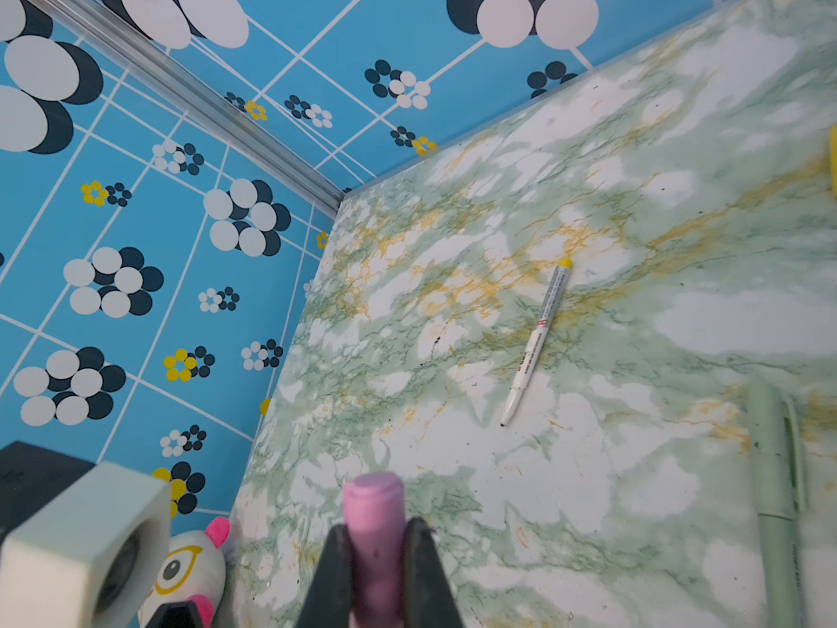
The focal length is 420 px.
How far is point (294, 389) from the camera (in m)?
0.59
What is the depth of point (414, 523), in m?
0.09
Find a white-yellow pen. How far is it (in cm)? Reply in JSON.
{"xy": [567, 264], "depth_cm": 32.2}
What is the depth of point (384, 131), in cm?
61.1
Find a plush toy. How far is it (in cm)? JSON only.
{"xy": [192, 574], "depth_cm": 48.1}
